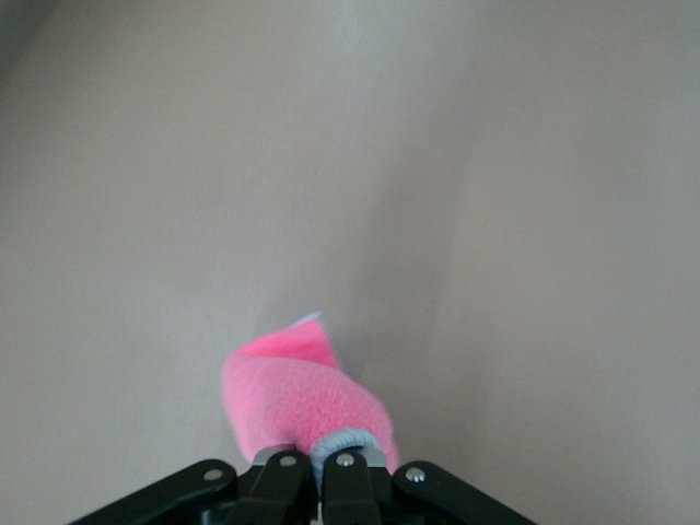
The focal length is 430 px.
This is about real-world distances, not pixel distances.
The spot at (420, 314) and the spot at (144, 28) are 41.5 centimeters apart.
The camera sees the spot at (19, 143) at a depth of 39.8 centimeters.
The estimated depth of the spot at (420, 314) from the camera is 40.0 centimeters.
The real-world distance between the spot at (19, 143) and the spot at (370, 374) is approximately 39.5 centimeters.
